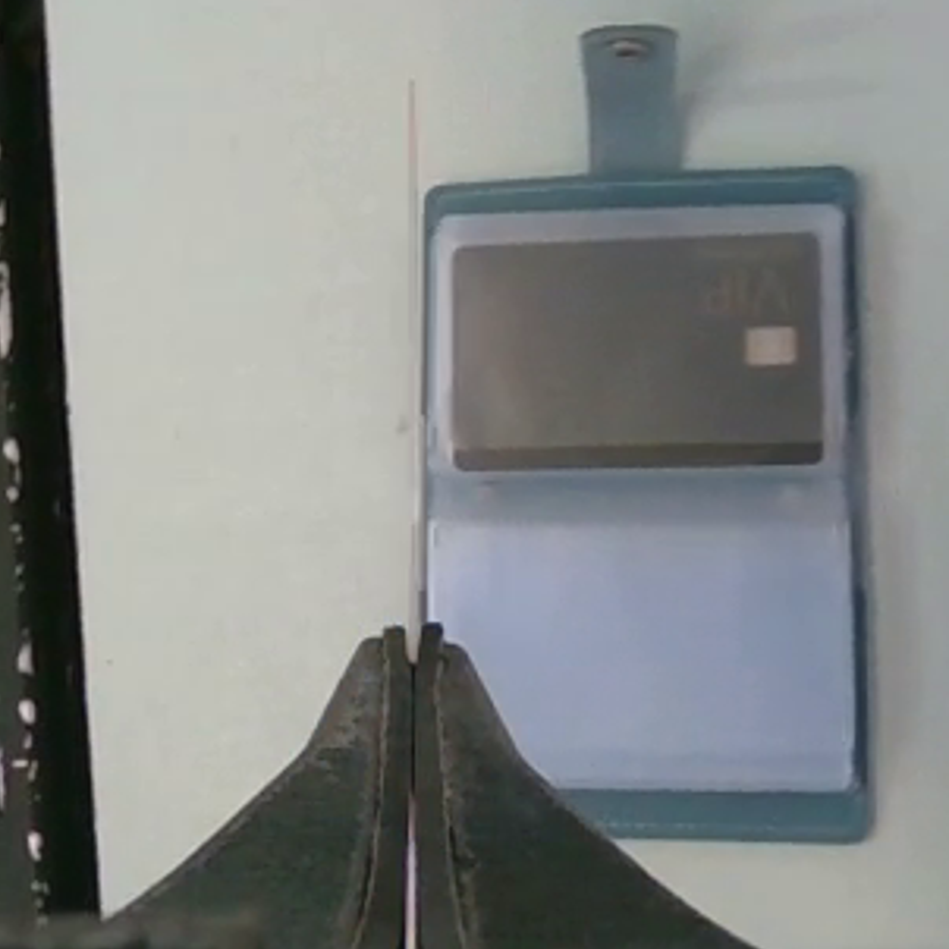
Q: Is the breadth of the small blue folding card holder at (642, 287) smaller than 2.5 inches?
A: no
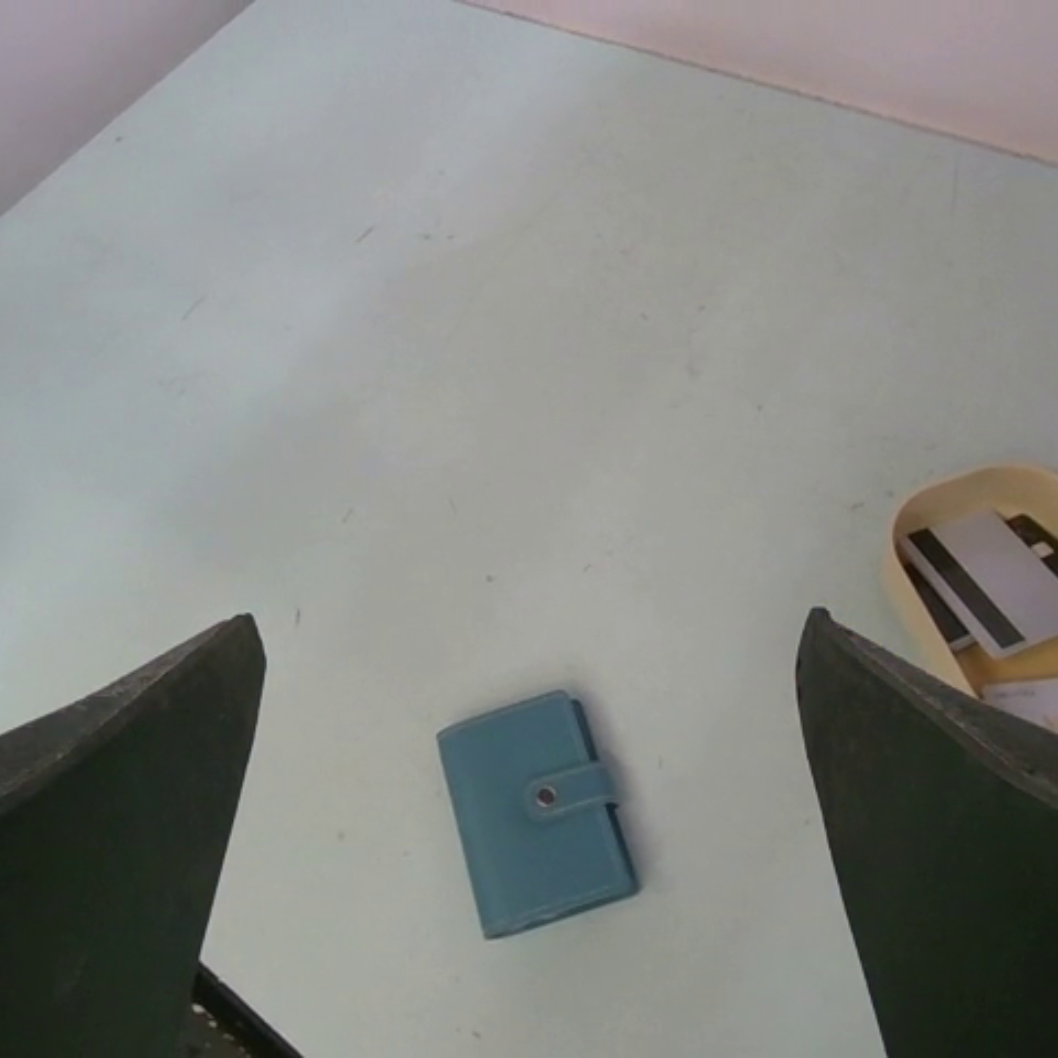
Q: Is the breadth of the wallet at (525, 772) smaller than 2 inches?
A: no
